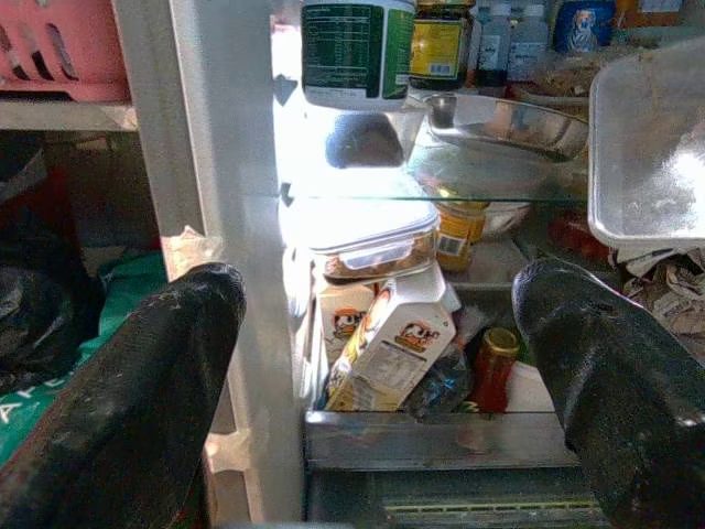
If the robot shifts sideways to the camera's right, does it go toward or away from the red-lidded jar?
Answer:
toward
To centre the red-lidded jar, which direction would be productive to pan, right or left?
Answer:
right
